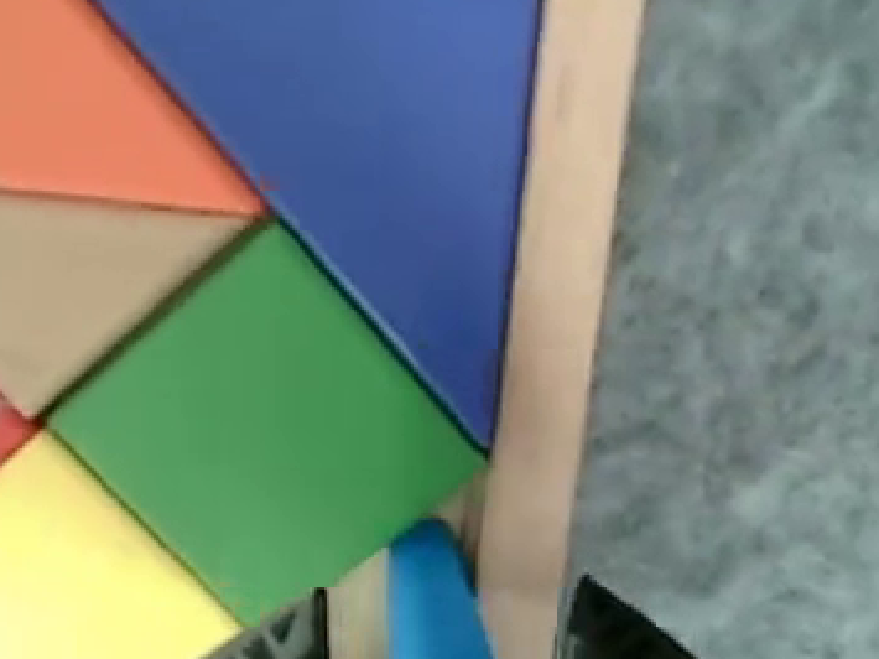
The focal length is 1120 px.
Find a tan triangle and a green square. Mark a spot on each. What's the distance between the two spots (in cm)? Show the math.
Tan triangle: at (13, 268), depth ≈ 11.4 cm
Green square: at (261, 419), depth ≈ 11.9 cm
Offset in the image plane ≈ 2.8 cm
Depth offset = 11.9 - 11.4 = 0.5 cm
Total distance = sqrt(offset in the image plane^2 + depth offset^2) = sqrt(2.8^2 + 0.5^2) = 2.8 cm
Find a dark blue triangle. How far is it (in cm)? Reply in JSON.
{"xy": [360, 97], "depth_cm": 10.6}
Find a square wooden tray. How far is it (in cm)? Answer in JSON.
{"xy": [570, 248], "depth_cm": 11.2}
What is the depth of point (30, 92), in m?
0.106
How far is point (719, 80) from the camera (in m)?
0.103
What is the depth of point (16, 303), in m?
0.115
